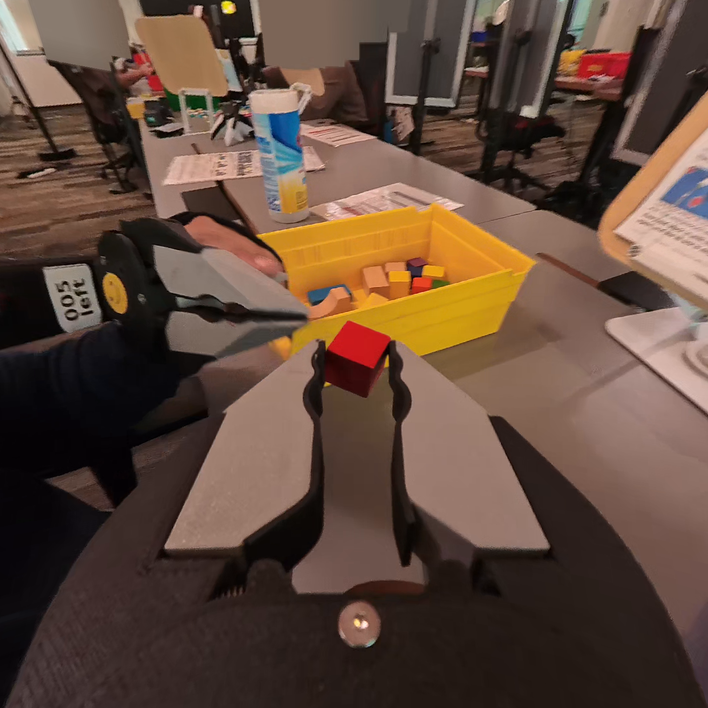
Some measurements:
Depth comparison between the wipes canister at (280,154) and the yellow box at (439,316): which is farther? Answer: The wipes canister is deeper.
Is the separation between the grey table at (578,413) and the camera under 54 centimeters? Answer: Yes.
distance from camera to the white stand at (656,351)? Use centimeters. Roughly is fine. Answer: Approximately 44 centimeters.
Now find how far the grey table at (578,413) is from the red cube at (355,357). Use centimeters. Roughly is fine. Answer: About 34 centimeters.
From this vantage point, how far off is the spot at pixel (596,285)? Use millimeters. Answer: About 564 millimeters from the camera.
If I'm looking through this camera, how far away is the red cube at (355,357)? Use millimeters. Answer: About 139 millimeters.
